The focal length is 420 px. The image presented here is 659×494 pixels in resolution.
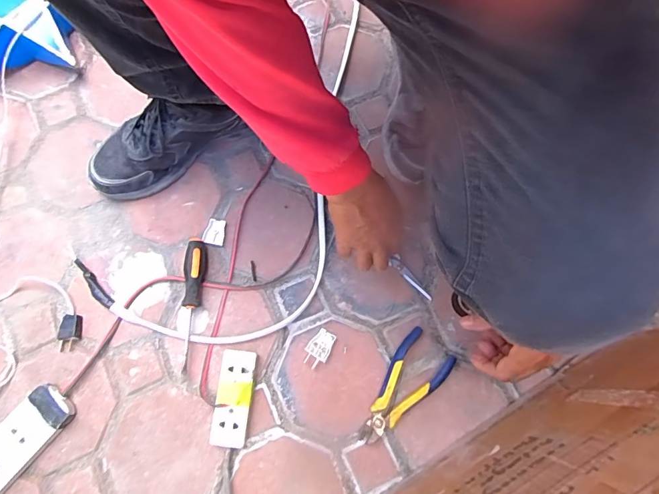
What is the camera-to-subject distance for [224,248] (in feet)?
1.964

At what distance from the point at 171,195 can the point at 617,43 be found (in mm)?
548

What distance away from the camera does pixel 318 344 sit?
0.551 m

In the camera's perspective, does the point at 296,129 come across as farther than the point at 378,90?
No

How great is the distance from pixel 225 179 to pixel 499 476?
506 millimetres

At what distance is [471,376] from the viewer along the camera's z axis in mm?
567

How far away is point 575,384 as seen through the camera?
495mm

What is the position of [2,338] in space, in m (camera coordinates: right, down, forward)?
(-0.450, 0.126, 0.548)

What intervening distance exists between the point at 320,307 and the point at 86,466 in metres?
0.357

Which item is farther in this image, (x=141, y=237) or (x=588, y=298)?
(x=141, y=237)

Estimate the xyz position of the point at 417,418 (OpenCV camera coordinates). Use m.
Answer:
(0.113, 0.222, 0.545)

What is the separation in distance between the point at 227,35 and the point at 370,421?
18.05 inches

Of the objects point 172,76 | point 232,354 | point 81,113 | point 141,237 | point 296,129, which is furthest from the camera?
point 81,113

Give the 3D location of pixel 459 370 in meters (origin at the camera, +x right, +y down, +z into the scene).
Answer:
(0.172, 0.164, 0.565)

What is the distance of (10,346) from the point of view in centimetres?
54.6

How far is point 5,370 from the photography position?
1.752 feet

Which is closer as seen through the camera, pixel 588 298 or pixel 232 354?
pixel 588 298

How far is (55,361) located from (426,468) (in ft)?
1.643

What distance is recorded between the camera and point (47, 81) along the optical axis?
67.6 cm

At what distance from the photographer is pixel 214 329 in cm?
56.0

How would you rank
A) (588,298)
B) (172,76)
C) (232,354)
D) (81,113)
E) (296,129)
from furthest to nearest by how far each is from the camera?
1. (81,113)
2. (232,354)
3. (172,76)
4. (296,129)
5. (588,298)

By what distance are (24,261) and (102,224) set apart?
0.398 ft

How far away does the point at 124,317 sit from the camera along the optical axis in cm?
56.3
